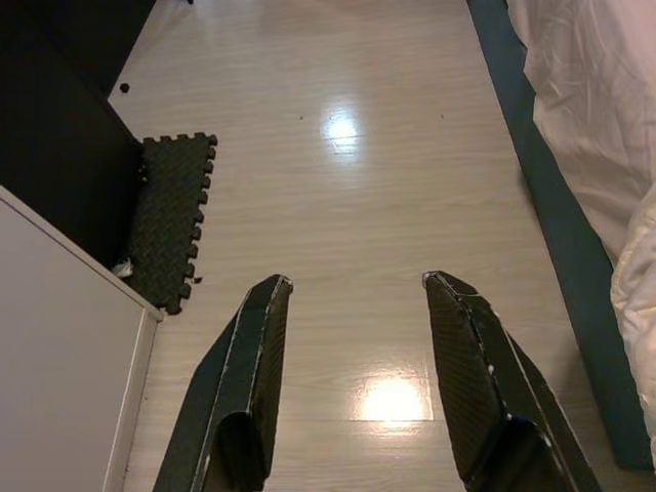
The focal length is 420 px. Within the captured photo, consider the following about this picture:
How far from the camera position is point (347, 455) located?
2.566 ft

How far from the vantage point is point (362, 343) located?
0.89 metres

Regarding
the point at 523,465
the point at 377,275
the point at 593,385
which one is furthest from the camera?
the point at 377,275

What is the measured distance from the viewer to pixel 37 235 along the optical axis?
671mm

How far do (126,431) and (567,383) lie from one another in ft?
2.82

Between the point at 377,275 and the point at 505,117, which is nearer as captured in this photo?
the point at 377,275

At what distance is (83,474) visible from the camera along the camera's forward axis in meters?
0.72

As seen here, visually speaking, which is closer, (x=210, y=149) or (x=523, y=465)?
(x=523, y=465)

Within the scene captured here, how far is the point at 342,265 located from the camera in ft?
3.25

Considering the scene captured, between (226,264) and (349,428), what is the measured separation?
0.48m

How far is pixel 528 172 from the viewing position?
1.03m

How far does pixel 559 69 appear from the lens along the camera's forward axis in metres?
0.80

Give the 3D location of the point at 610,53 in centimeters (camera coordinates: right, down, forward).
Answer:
(44.5, -31.0, 67.1)

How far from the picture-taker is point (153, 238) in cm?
111.9

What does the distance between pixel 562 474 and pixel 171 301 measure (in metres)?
1.03

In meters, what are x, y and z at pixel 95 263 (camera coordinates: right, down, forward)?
(-0.444, 0.030, 0.799)

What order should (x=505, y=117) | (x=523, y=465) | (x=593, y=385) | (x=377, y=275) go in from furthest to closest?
(x=505, y=117) > (x=377, y=275) > (x=593, y=385) > (x=523, y=465)

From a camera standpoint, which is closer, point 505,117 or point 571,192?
point 571,192

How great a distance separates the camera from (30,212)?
0.67 metres

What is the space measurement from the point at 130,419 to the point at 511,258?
0.87 m

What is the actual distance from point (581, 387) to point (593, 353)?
0.07 meters

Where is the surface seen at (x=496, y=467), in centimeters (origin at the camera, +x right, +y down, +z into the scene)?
(2.9, 3.8, 7.3)

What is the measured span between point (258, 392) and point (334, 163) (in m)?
1.13
